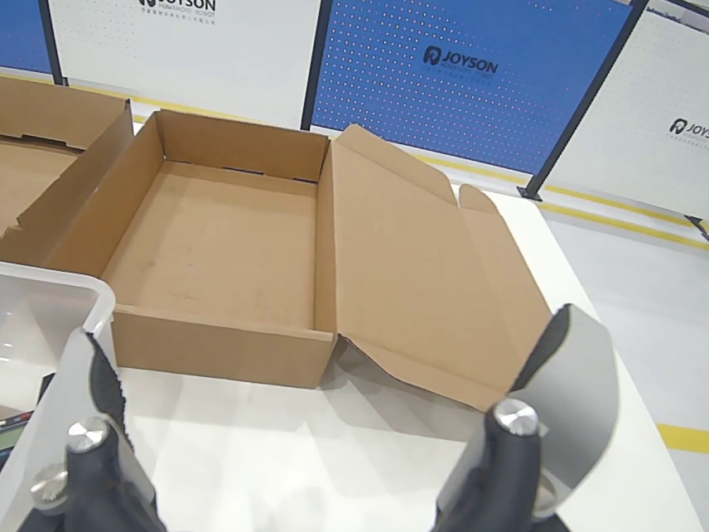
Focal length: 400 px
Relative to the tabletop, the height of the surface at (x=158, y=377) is 0 cm.
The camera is 28 cm above the tabletop.
